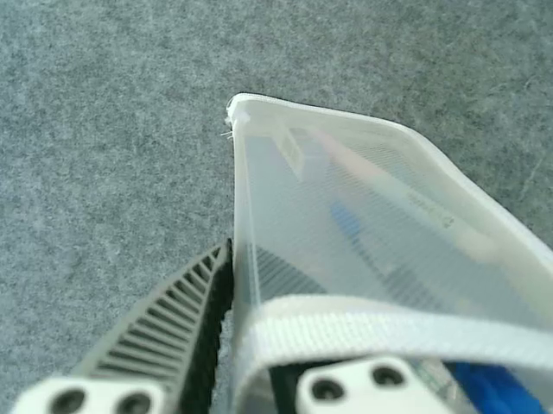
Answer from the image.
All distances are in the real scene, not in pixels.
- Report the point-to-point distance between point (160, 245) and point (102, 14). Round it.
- Close to 15 cm.
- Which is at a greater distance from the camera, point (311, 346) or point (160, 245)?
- I think point (160, 245).
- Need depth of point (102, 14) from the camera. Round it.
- Approximately 25 cm.
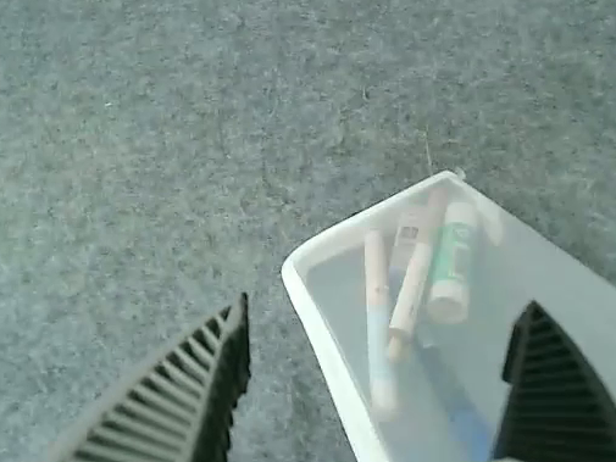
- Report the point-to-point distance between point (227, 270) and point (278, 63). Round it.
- Close to 16 cm.
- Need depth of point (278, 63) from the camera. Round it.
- Approximately 40 cm.
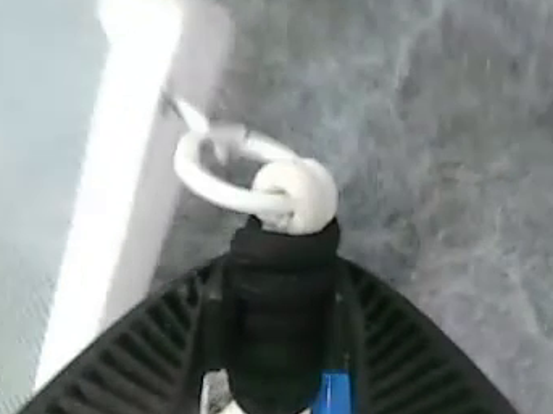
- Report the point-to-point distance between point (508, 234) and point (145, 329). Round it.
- Close to 10 cm.
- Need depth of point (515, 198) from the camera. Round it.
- Approximately 18 cm.
